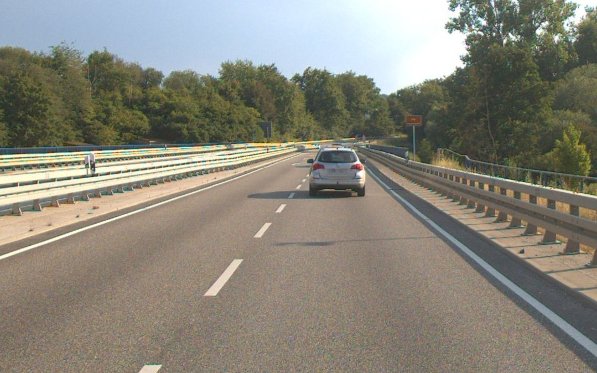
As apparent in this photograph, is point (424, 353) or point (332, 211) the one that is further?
point (332, 211)

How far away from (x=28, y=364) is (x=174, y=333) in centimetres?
144

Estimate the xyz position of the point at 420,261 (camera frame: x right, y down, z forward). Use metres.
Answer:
(1.78, 1.03, 12.93)

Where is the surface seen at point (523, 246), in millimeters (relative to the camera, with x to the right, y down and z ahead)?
(3571, 912, 14049)

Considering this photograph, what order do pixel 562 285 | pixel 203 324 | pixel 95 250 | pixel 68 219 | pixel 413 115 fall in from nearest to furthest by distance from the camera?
1. pixel 203 324
2. pixel 562 285
3. pixel 95 250
4. pixel 68 219
5. pixel 413 115

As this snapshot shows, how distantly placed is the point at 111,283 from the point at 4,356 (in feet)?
12.5

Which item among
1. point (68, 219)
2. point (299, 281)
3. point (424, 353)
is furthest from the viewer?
point (68, 219)

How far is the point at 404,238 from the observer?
16.1 m

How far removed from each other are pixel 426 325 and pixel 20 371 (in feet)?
11.6

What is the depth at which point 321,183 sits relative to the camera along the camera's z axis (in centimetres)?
2693

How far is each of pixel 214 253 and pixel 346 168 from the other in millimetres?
13443

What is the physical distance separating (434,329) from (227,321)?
1949mm

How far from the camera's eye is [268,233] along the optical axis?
1725cm

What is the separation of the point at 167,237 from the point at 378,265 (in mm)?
5187

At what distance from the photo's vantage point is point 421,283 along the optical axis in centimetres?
1095

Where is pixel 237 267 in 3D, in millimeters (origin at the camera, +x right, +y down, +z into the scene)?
(-832, 1049, 12322)

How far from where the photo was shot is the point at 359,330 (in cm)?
806

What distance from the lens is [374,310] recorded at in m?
9.02

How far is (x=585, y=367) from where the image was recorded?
6.64 meters

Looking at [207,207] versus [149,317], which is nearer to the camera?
[149,317]

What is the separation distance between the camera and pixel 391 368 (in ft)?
22.0

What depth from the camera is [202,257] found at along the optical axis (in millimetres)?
13418

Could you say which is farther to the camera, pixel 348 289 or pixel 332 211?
pixel 332 211
